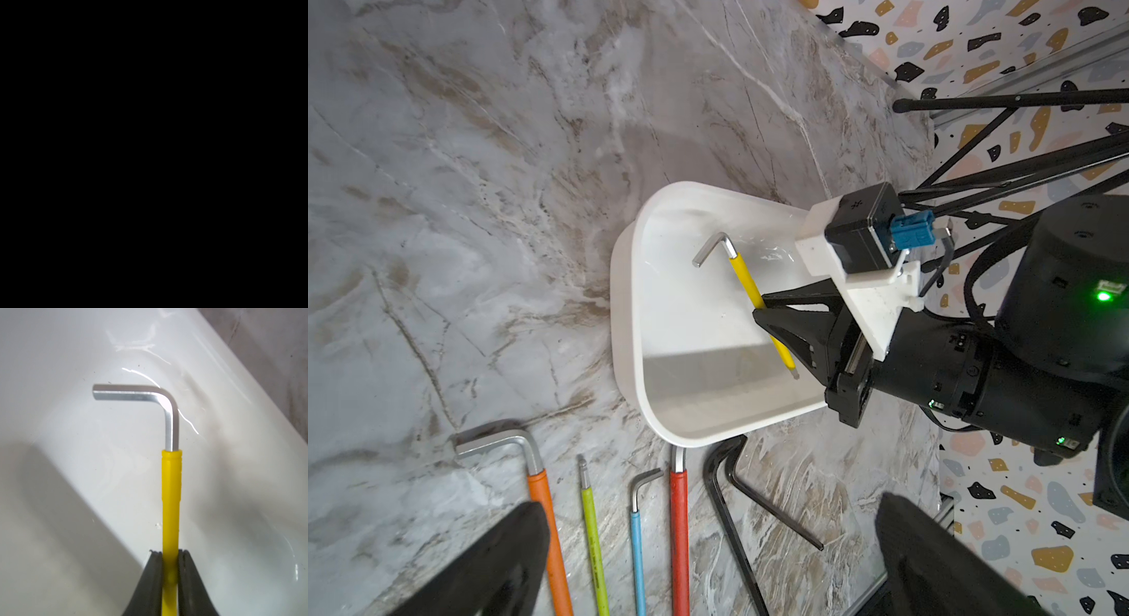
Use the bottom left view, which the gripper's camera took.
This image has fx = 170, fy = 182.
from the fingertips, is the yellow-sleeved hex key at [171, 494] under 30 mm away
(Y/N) N
